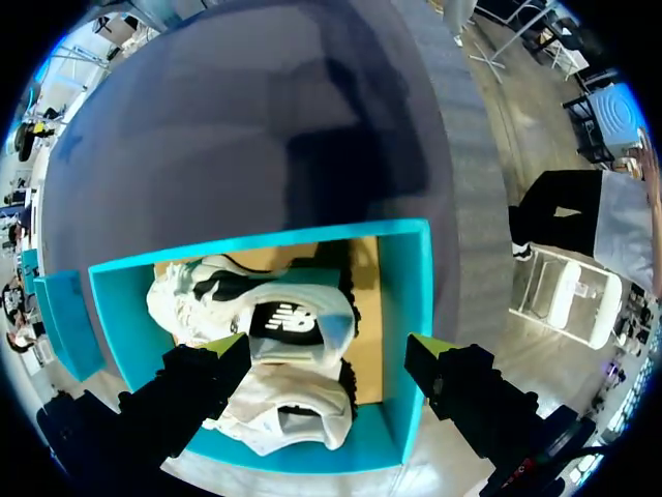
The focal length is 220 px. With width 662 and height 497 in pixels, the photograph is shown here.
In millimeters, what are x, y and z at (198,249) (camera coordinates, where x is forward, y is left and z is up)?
(139, 95, 3)

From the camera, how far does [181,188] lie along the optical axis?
0.267 metres

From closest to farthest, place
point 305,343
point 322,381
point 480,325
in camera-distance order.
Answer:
point 305,343, point 322,381, point 480,325

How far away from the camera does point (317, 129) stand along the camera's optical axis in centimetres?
25.8

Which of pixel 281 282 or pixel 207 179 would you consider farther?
pixel 207 179

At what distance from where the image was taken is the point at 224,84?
24.6 cm

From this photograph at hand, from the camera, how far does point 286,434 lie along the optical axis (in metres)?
0.216

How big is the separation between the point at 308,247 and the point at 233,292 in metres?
0.110

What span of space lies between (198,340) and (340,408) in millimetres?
177

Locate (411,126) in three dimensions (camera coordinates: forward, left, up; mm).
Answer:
(256, -115, 179)

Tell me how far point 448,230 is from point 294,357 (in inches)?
9.92

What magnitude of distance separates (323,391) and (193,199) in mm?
313

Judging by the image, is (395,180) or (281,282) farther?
(395,180)

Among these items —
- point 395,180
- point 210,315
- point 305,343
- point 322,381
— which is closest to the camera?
point 210,315

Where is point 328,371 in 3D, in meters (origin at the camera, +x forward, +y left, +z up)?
(0.263, 0.001, -0.156)

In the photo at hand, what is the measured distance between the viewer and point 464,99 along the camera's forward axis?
247mm

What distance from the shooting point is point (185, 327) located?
197mm

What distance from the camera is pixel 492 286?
281mm

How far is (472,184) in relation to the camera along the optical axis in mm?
264

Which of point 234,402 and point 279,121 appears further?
point 279,121

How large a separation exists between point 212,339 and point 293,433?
172 mm

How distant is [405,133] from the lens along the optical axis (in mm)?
257

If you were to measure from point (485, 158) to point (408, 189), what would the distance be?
161 mm
